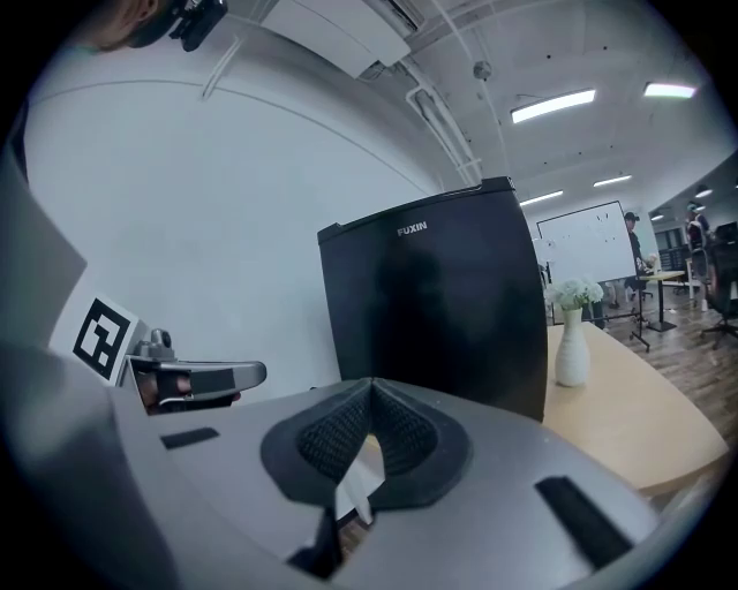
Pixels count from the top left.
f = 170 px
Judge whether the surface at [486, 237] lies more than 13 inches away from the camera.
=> no
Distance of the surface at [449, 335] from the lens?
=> 10.8 inches
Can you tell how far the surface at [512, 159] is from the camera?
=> 102.0 inches
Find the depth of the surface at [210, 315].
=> 15.3 inches
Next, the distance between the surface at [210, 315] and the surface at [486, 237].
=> 26.6 inches
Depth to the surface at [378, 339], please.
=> 12.6 inches
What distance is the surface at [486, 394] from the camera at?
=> 9.8 inches
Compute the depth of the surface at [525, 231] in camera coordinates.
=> 8.8 inches
